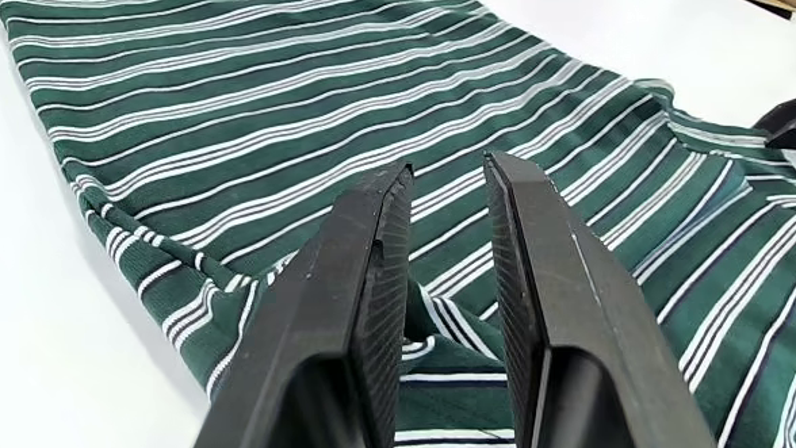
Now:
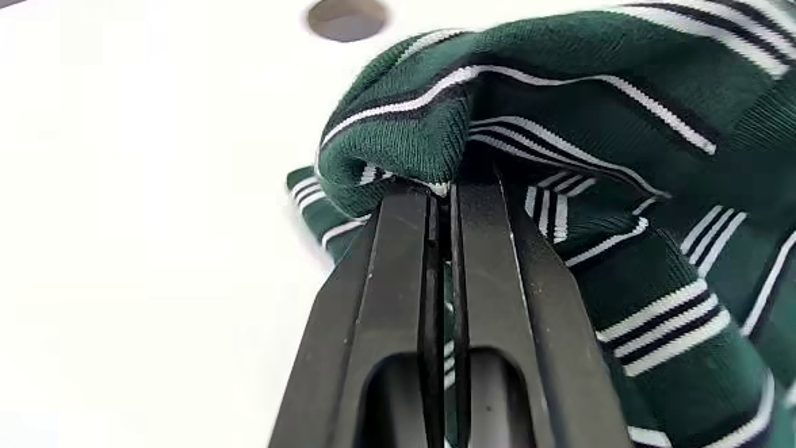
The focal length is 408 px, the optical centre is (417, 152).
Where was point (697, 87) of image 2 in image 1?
moved
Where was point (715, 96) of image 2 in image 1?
moved
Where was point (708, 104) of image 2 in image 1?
moved
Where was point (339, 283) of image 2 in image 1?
on the gripper
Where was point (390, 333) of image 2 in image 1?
on the gripper
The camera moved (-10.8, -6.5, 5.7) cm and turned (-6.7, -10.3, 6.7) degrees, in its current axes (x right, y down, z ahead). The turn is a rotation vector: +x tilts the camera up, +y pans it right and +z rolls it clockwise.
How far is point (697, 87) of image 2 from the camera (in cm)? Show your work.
In image 1: it moved, so can't triangulate
Depth ≈ 8.3 cm
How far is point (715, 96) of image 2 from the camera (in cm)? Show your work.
In image 1: it moved, so can't triangulate
Depth ≈ 8.4 cm
